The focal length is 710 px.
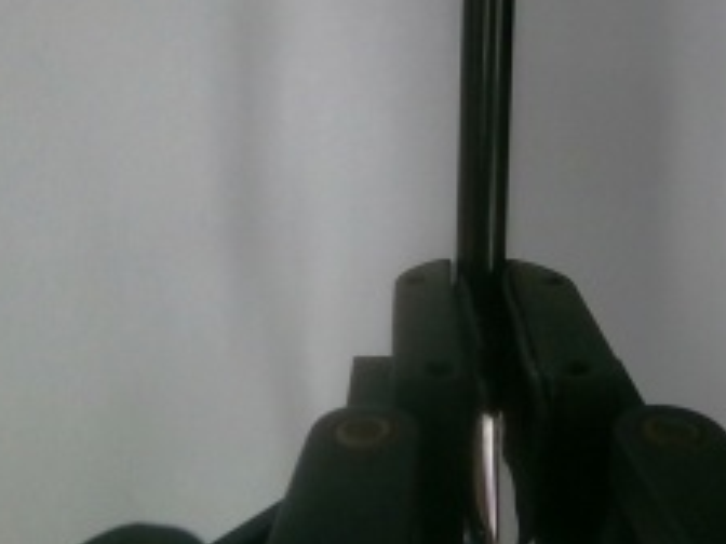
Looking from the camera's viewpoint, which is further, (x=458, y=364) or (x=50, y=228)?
(x=50, y=228)

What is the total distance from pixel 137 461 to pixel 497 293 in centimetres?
9.0

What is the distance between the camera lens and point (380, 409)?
76mm

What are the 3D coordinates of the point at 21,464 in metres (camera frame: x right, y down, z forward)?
(-0.071, 0.040, 0.152)

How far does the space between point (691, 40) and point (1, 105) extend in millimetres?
160

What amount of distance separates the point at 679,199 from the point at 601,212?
20mm

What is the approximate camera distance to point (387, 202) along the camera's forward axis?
16.0 centimetres

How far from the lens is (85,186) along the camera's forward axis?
156 millimetres

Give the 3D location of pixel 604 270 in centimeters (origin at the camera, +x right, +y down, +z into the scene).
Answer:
(5.7, 0.0, 16.3)

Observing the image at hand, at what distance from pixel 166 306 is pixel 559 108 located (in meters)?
0.101

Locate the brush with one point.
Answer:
[484, 82]

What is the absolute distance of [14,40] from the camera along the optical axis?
15.7 cm

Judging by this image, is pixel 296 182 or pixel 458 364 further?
pixel 296 182

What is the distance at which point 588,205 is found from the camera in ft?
0.536

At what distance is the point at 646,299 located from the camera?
0.163m

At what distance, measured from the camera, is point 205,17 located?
16.0cm

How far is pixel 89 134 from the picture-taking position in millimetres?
157
